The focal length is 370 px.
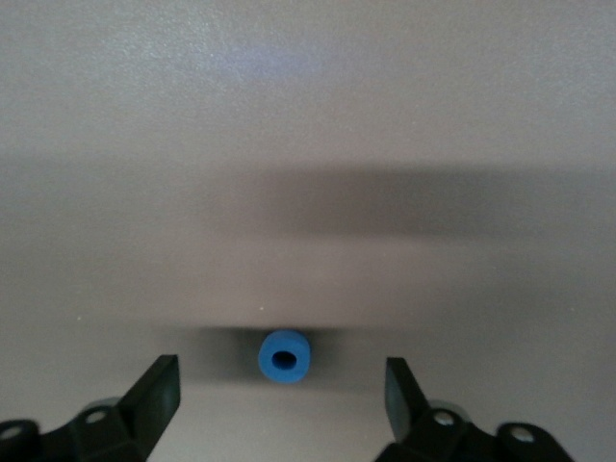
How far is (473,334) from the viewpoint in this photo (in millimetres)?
177

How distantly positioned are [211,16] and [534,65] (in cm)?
12.8

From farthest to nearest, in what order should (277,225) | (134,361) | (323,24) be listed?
(134,361)
(277,225)
(323,24)

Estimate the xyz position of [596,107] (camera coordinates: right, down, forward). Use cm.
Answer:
(11.5, -5.0, 14.9)

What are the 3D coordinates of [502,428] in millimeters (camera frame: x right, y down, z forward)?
(53, 54, 101)

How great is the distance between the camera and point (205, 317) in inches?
6.99

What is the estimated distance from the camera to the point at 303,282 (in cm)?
17.2

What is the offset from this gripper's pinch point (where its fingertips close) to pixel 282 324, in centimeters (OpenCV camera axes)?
(-0.2, -1.6, 1.4)

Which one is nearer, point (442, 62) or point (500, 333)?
point (442, 62)

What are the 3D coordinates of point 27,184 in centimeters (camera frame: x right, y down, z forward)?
(-12.5, -2.1, 16.2)

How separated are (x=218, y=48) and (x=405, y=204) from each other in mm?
100

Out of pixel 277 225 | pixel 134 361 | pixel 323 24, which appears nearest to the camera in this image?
pixel 323 24

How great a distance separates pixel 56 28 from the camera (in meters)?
0.145

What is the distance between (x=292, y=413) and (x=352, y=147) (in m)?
0.136

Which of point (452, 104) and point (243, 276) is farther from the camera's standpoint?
point (243, 276)

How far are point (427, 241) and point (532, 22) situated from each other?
0.307 ft

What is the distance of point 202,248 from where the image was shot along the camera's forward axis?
0.168m

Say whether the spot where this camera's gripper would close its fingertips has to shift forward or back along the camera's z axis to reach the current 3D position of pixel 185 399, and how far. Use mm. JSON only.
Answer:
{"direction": "forward", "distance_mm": 27}

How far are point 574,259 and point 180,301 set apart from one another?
0.182 meters

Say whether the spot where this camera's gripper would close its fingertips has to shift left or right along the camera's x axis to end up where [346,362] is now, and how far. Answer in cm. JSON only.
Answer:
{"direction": "right", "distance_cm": 2.8}

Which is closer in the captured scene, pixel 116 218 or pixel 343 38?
pixel 343 38

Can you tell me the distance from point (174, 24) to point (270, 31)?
0.038m

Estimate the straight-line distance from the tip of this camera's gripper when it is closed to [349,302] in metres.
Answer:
0.041

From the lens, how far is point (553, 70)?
5.72 inches

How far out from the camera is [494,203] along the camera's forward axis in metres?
0.160

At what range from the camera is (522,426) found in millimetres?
99

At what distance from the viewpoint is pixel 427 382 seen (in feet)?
0.606
